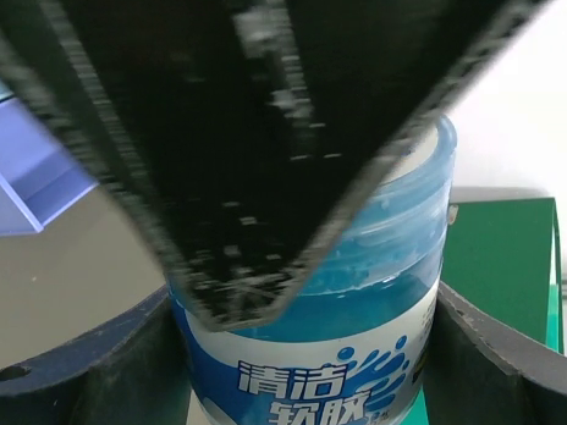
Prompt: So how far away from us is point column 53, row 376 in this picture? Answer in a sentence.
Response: Measured from the camera, point column 53, row 376 is 0.073 m away.

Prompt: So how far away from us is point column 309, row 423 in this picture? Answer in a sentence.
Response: Measured from the camera, point column 309, row 423 is 0.103 m away.

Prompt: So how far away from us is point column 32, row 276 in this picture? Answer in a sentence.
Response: Measured from the camera, point column 32, row 276 is 0.377 m away.

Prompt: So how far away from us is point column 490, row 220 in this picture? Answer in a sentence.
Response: Measured from the camera, point column 490, row 220 is 0.547 m away.

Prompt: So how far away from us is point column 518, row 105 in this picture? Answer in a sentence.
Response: Measured from the camera, point column 518, row 105 is 0.506 m away.

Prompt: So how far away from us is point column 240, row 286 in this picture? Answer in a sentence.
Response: Measured from the camera, point column 240, row 286 is 0.071 m away.

